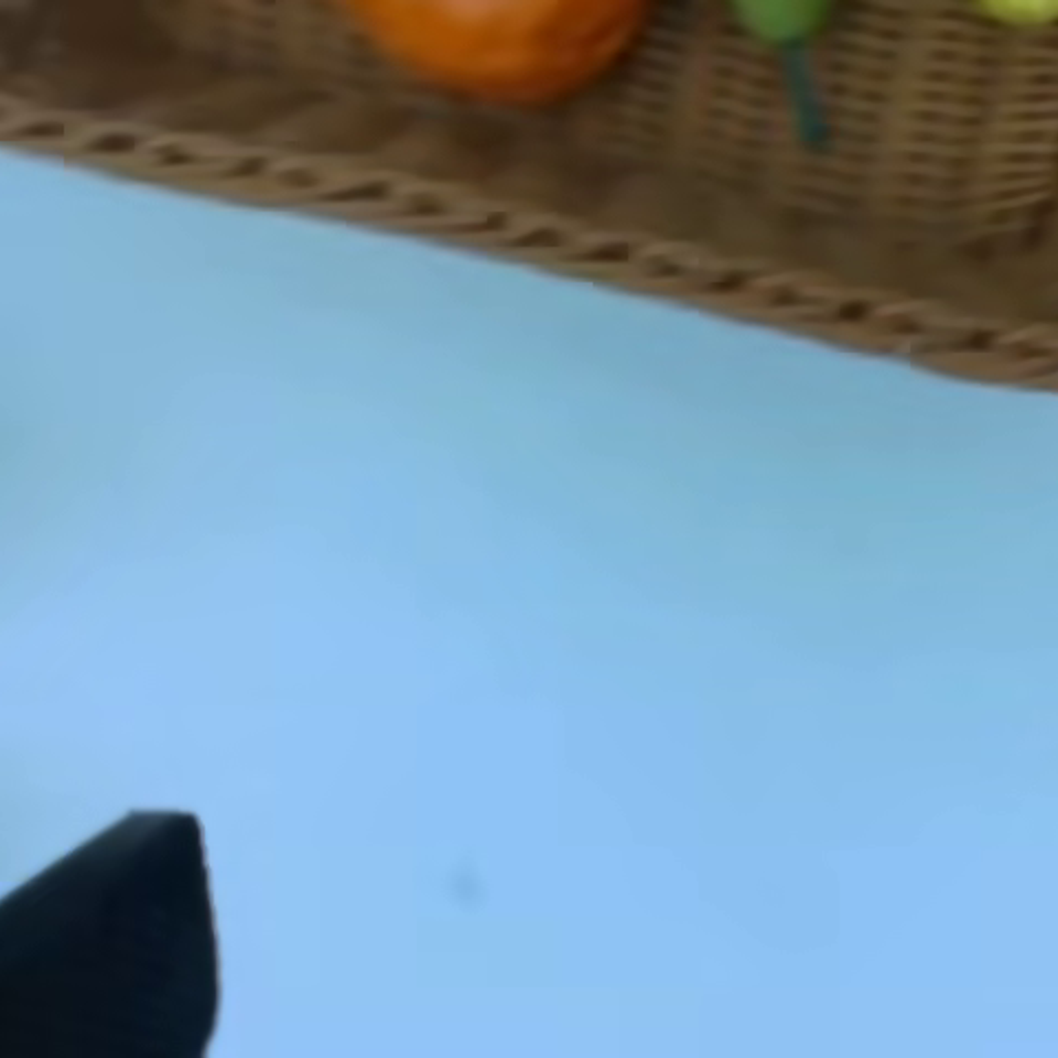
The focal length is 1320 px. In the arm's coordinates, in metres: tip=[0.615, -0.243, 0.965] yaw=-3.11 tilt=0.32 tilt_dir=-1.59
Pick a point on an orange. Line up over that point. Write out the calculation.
Orange: at (494, 34)
Going straight down, the gripper lands at: (697, 595)
Offset right in the image ~ -0.043 m
Offset up in the image ~ 0.128 m
Image right, in the arm's axes = (cos(yaw), sin(yaw)) = (cos(-3.11), sin(-3.11)) = (-1.000, -0.032)
Image up, in the arm's axes = (-sin(yaw), cos(yaw)) = (0.032, -1.000)
Move = offset right * image right + offset up * image up = -0.043 * (-1.000, -0.032) + 0.128 * (0.032, -1.000) = (0.047, -0.127) m
Goal = tip + move = (0.615, -0.243) + (0.047, -0.127) = (0.662, -0.370) m
Distance to move = sqrt(0.047**2 + (-0.127)**2) = 0.135 m
Lined up to begin with (within 0.02 m)? 0.135 >= 0.02, so no
